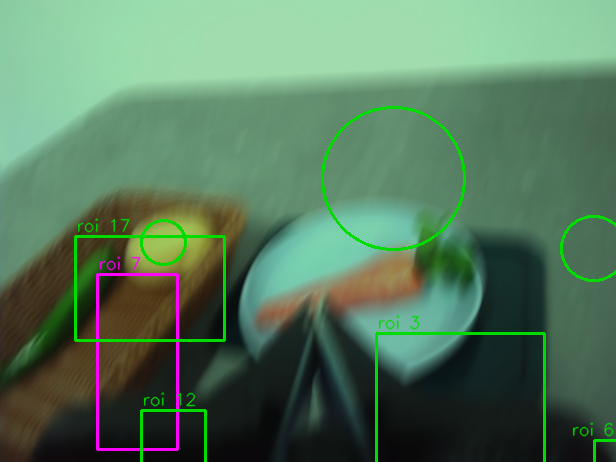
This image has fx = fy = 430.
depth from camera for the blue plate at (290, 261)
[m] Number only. 0.412
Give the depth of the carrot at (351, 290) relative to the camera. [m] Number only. 0.345
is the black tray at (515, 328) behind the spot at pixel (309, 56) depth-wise No.
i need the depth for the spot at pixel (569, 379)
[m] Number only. 0.291
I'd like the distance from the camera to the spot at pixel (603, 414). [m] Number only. 0.271
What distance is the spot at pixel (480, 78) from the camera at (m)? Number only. 0.651
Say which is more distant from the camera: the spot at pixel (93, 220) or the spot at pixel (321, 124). spot at pixel (321, 124)
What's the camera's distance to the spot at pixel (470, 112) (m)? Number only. 0.583
